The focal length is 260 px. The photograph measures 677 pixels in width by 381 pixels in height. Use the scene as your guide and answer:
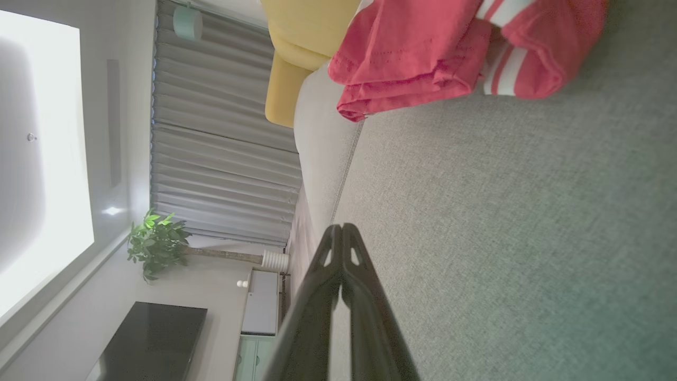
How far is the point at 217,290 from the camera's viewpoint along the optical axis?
314.4 centimetres

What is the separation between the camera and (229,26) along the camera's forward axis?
2.978 metres

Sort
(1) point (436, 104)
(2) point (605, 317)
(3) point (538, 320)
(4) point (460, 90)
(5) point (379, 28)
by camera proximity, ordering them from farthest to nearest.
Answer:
1. (1) point (436, 104)
2. (5) point (379, 28)
3. (4) point (460, 90)
4. (3) point (538, 320)
5. (2) point (605, 317)

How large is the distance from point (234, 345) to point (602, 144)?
10.073ft

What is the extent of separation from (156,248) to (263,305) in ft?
5.011

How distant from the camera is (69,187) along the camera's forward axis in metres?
2.472

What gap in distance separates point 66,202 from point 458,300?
3636mm

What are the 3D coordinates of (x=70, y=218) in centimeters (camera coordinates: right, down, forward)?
(-276.3, 7.1, 256.8)

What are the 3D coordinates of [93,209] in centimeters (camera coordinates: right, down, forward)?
(-283.5, -2.4, 291.5)

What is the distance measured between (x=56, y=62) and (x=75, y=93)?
33.2cm

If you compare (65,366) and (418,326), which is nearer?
(418,326)

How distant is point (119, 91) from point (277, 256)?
106.51 inches

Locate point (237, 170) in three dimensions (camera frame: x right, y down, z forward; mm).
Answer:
(-1443, -585, 3689)

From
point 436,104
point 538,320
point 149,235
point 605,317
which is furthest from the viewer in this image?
point 149,235

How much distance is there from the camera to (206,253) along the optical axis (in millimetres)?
3436

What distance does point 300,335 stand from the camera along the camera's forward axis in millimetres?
61

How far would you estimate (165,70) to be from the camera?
3.059 meters

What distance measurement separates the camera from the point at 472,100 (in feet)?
0.557

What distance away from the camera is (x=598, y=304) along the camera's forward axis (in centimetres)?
9.4

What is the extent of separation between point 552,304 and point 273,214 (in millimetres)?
4092

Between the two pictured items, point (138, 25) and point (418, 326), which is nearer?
point (418, 326)

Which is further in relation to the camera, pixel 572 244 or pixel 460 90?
pixel 460 90

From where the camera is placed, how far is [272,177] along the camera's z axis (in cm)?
381.0
